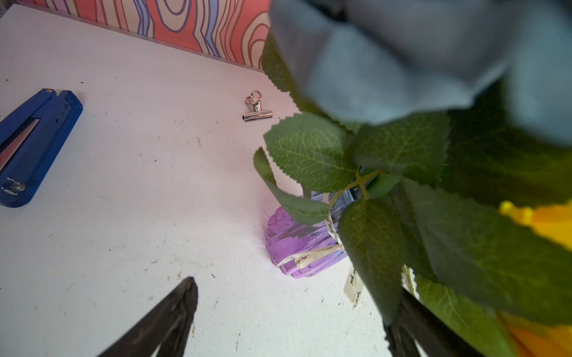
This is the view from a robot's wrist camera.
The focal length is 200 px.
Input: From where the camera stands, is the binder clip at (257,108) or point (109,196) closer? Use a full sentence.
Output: Checking the binder clip at (257,108) against point (109,196), the one with less depth is point (109,196).
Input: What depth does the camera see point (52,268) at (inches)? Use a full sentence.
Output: In this image, the depth of point (52,268) is roughly 9 in.
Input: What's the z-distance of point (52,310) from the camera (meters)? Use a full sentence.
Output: Seen from the camera, point (52,310) lies at a depth of 0.21 m.
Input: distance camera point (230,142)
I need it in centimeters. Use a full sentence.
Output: Point (230,142) is at a depth of 37 cm.
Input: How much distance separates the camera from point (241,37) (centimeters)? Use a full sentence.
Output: The depth of point (241,37) is 45 cm.
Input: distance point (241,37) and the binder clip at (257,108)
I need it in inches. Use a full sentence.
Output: The estimated distance from the binder clip at (257,108) to point (241,37) is 6 in.
